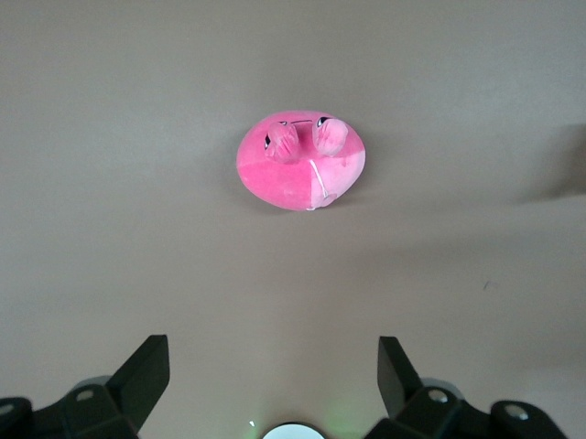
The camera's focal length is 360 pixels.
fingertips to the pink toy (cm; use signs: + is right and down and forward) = (+1.6, -11.7, +31.2)
